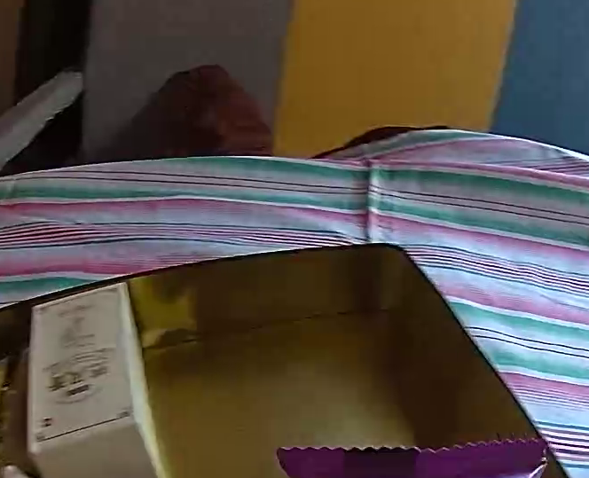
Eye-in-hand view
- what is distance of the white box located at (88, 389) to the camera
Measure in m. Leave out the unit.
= 0.225
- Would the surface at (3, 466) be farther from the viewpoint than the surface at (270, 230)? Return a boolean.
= False
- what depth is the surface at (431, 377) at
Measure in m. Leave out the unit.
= 0.302
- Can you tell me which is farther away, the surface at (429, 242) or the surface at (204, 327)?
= surface at (429, 242)
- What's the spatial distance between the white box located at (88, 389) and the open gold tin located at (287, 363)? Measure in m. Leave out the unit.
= 0.131
